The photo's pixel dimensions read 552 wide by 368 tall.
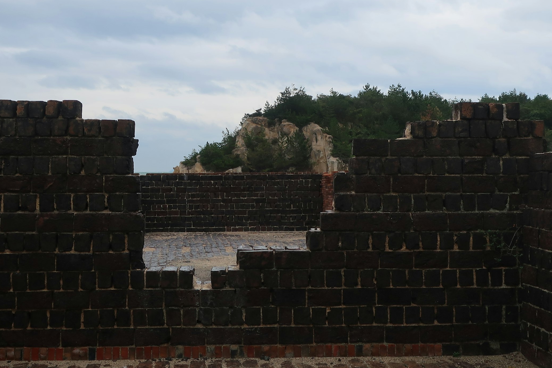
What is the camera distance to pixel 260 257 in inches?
256

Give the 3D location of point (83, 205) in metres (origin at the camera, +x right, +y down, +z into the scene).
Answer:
(-2.04, 0.22, 6.30)

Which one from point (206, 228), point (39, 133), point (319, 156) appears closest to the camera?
point (39, 133)

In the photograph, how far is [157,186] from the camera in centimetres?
1838

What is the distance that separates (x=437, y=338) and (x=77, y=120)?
4560 mm

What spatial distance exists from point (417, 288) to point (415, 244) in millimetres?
473

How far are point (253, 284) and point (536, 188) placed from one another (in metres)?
3.23

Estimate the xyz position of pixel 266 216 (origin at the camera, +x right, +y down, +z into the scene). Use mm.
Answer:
(-293, 980, 18579)

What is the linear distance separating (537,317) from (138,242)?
429cm

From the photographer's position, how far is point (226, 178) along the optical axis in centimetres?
1847

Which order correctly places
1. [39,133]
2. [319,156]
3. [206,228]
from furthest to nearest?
[319,156]
[206,228]
[39,133]

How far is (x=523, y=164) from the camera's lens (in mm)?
6628

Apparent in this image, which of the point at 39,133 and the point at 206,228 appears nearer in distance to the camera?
the point at 39,133

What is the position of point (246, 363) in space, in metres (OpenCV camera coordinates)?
(-0.31, 1.87, 6.35)

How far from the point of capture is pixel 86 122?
20.5 feet

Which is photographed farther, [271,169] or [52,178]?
[271,169]

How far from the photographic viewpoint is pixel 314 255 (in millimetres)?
6560

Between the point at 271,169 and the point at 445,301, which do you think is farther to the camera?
the point at 271,169

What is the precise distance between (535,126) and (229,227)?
42.1ft

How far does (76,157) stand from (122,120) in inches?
24.6

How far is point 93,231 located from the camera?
633 cm

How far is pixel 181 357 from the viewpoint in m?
6.43

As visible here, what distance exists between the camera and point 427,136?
21.6 ft
